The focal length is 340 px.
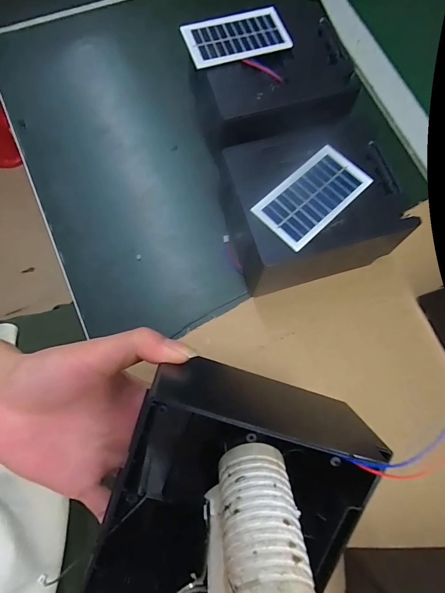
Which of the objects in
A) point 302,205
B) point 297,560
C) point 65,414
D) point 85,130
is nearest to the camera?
point 297,560

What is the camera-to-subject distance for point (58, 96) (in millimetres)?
382

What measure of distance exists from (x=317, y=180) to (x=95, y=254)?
22.1 centimetres

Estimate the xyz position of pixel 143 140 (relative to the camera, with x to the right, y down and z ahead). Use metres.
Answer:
(-0.087, -0.172, 0.372)

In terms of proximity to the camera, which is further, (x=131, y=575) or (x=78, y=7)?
(x=78, y=7)

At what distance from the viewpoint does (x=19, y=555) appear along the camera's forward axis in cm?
35.6

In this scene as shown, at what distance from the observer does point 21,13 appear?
39.5 centimetres

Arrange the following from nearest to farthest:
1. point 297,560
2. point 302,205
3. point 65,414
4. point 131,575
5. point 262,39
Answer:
point 297,560 → point 131,575 → point 65,414 → point 302,205 → point 262,39

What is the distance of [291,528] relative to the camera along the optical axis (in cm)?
15.7

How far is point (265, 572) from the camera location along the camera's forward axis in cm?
14.0

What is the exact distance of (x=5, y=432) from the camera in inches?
8.10

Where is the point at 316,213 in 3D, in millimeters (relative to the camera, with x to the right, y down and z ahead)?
(75, -66, 270)

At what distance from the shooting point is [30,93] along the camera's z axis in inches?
14.83

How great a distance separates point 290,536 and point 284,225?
201mm

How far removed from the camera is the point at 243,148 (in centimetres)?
28.6

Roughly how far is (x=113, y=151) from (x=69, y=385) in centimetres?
27.0

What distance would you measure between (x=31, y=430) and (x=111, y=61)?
1.327ft

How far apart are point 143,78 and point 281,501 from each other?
432 mm

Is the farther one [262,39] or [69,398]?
[262,39]

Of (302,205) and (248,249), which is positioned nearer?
(302,205)

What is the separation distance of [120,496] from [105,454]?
6.6 cm

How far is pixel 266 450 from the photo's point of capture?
0.626 ft

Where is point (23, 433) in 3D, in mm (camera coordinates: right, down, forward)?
(-123, 85, 208)
